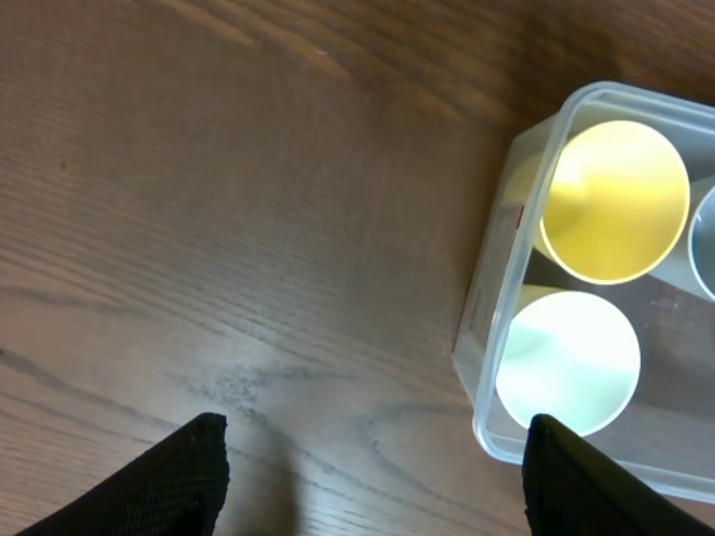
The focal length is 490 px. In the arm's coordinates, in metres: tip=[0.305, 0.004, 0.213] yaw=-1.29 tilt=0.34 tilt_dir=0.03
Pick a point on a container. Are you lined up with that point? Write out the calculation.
Container: pixel (697, 438)
Going straight down, the gripper lands at: (337, 276)
Error right in the picture ~ 0.265 m
Error up in the picture ~ -0.121 m
Picture right, in the arm's axes = (cos(yaw), sin(yaw)) = (cos(-1.29), sin(-1.29)) = (0.277, -0.961)
Picture up, in the arm's axes = (-sin(yaw), cos(yaw)) = (0.961, 0.277)
Move = error right * picture right + error up * picture up = 0.265 * (0.277, -0.961) + (-0.121) * (0.961, 0.277) = (-0.043, -0.288) m
New position = tip + move = (0.305, 0.004) + (-0.043, -0.288) = (0.262, -0.284) m
Length of the move = sqrt((-0.043)**2 + (-0.288)**2) = 0.291 m
Lined up (within 0.02 m)? 0.291 >= 0.02, so no
